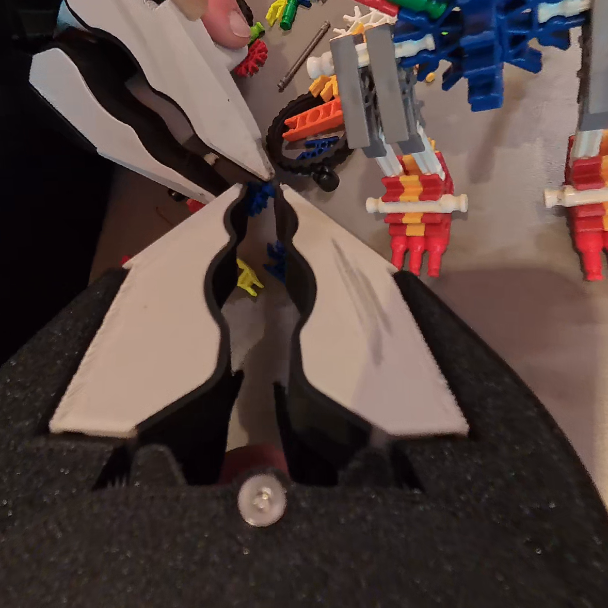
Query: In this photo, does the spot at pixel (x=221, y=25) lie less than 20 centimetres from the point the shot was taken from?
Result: yep
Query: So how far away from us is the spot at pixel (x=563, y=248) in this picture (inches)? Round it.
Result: roughly 5 inches
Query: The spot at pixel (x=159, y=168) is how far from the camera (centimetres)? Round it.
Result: roughly 14 centimetres
